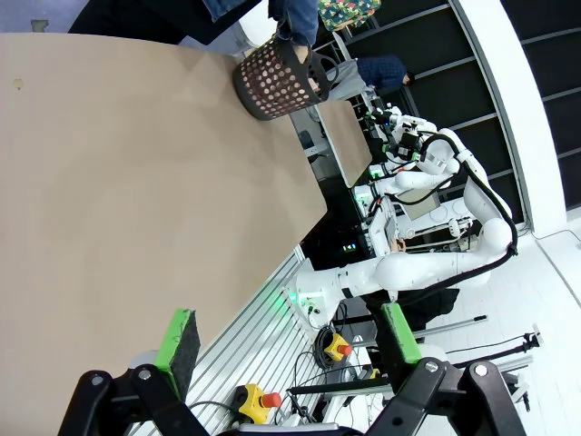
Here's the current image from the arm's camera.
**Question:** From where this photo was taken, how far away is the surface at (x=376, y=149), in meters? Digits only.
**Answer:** 3.309

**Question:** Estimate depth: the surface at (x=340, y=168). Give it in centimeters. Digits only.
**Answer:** 194.2

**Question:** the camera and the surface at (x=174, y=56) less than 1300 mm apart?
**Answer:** Yes.

